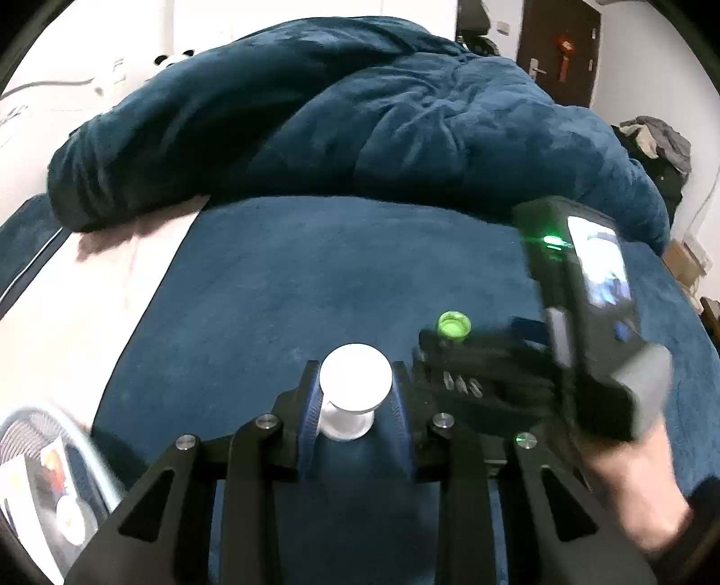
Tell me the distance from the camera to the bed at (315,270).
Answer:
Approximately 12.1 in.
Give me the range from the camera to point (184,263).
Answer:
Approximately 12.5 in.
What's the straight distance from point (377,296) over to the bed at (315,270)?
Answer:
Approximately 3.1 in.
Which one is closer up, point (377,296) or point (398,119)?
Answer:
Point (377,296).
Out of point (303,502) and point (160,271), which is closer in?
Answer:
Point (303,502).
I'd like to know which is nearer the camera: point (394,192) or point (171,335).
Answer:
Point (171,335).
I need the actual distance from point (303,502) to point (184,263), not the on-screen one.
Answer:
Approximately 12.7 in.
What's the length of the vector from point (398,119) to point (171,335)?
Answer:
Approximately 16.5 in.
